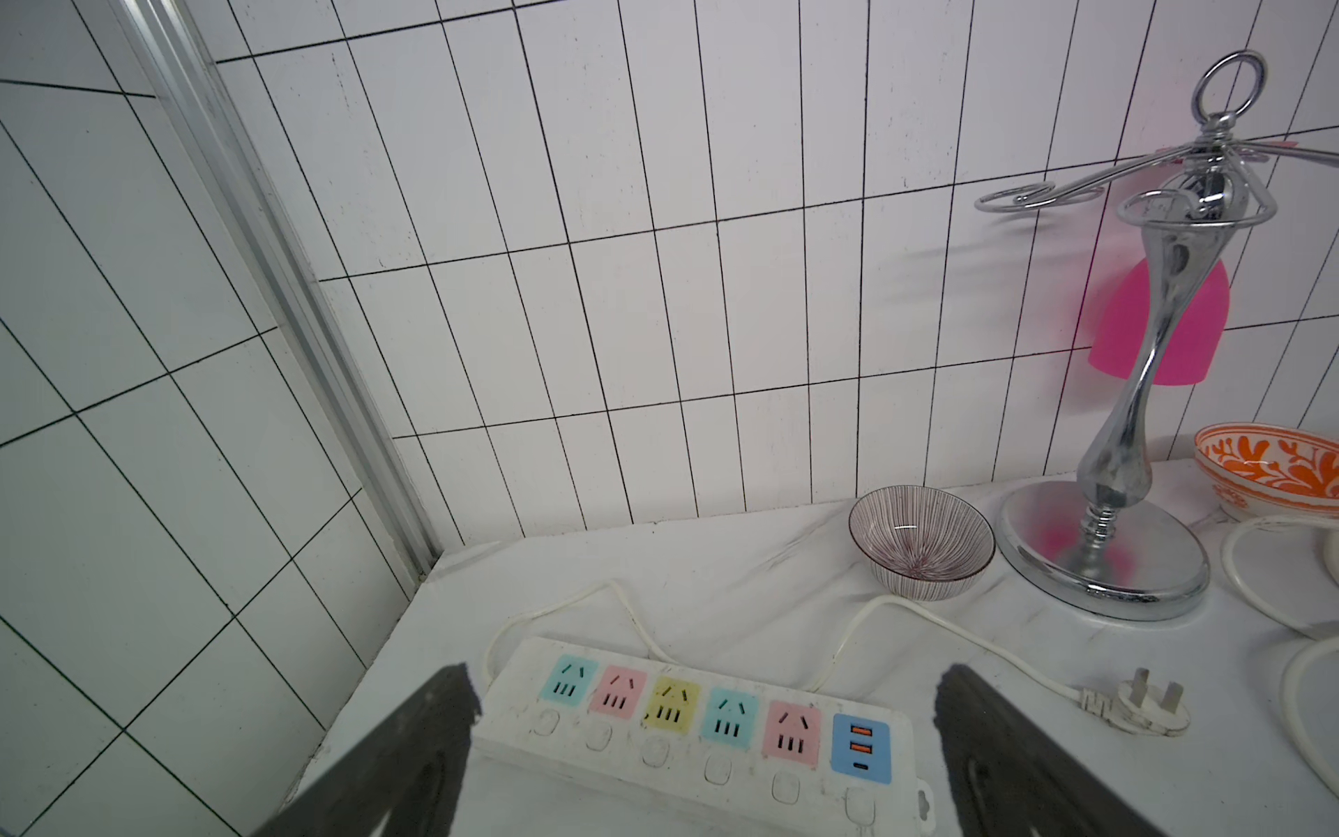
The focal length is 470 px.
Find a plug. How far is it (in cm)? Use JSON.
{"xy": [1146, 710], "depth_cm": 28.5}
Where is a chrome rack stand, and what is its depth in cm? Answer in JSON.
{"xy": [1132, 570], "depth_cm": 36.9}
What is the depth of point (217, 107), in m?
0.36
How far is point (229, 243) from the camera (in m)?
0.39
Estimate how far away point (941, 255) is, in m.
0.42
